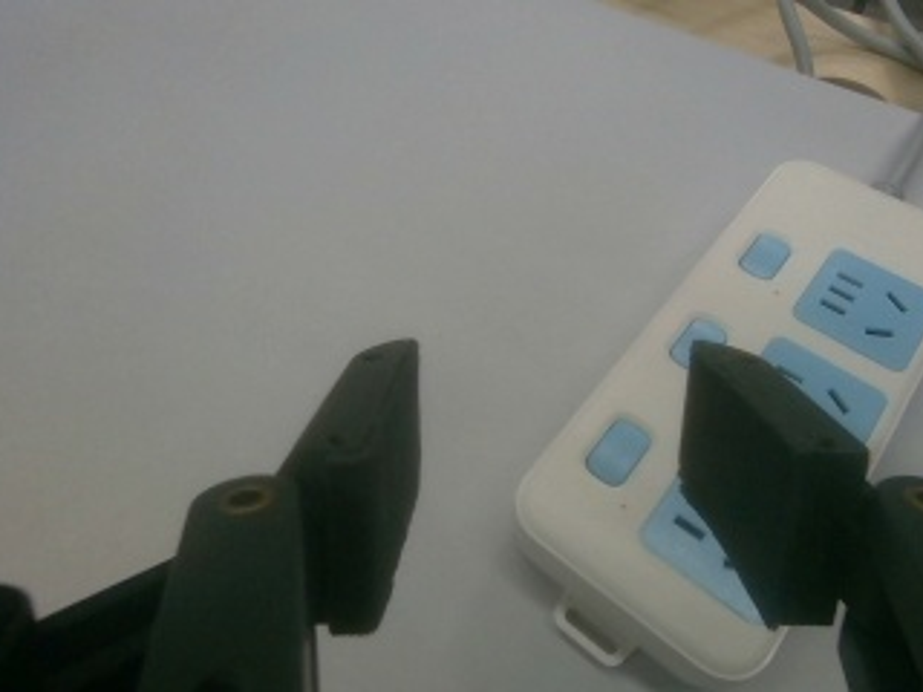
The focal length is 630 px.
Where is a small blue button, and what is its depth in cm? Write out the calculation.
Position in the image: (618, 451)
Endpoints: (600, 476), (637, 428)
Size in the image = √((637 - 600)² + (476 - 428)²) = 61 px
Physical size ≈ 1.7 cm
Distance from the camera = focal length · physical size / size in the image = 630 · 1.7 / 61 = 17.6 cm
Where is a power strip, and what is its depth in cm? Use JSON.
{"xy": [829, 284], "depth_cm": 19.0}
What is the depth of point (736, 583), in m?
0.15
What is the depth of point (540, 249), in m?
0.24
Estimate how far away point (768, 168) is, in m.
0.26
